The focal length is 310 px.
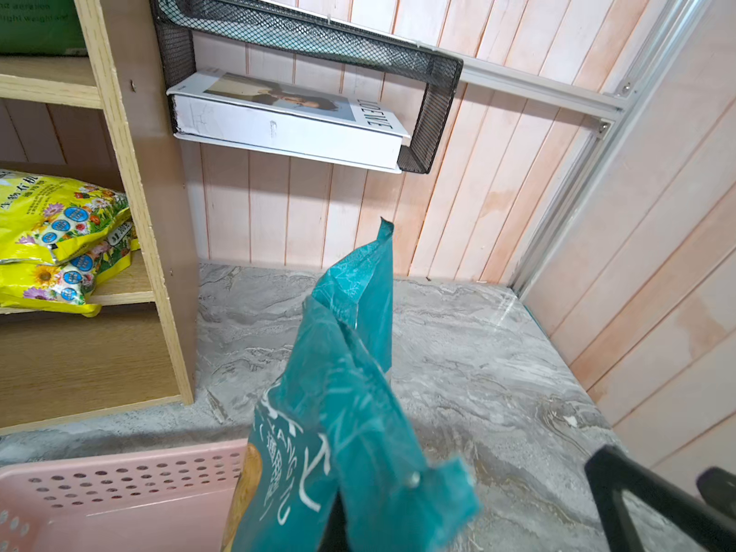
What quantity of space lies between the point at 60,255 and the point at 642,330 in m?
0.724

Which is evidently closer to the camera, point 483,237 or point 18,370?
point 18,370

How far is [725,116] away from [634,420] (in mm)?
436

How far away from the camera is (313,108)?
36.2cm

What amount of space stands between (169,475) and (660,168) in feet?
2.498

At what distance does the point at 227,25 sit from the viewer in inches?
11.87

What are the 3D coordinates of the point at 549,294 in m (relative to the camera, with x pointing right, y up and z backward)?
(0.388, -0.038, -0.659)

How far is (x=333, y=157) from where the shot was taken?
37.1 cm

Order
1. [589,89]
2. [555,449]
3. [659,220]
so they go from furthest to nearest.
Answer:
[589,89]
[659,220]
[555,449]

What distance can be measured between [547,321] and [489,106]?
16.63 inches

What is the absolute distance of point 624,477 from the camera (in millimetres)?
120

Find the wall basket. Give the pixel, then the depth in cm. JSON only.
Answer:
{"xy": [309, 33], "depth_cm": 32.2}

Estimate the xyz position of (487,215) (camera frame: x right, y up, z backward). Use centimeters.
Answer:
(24.8, 11.6, -64.3)

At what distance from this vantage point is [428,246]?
2.168 ft

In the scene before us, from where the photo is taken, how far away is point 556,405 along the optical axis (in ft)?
1.592

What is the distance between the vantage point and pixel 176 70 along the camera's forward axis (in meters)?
0.340

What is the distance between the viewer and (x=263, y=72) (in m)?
0.426

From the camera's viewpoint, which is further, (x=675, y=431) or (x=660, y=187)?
(x=660, y=187)
